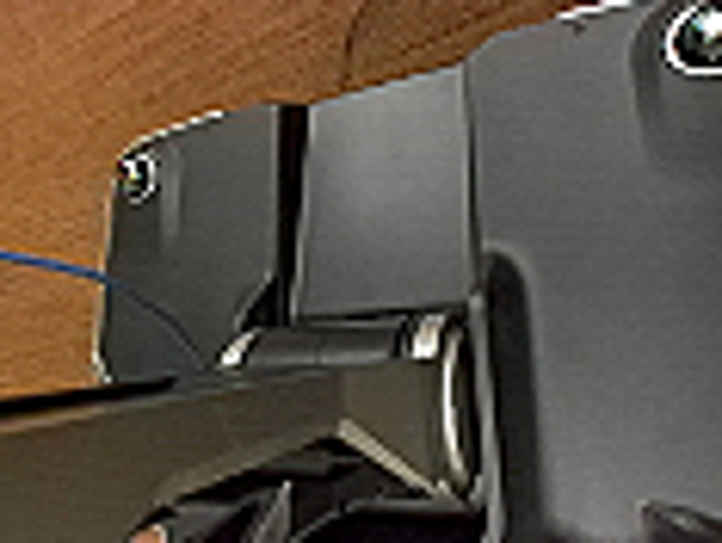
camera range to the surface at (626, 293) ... 385 millimetres
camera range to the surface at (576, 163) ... 410 millimetres
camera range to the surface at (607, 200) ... 397 millimetres
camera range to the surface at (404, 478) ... 319 millimetres
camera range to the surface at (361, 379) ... 279 millimetres
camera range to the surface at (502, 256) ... 418 millimetres
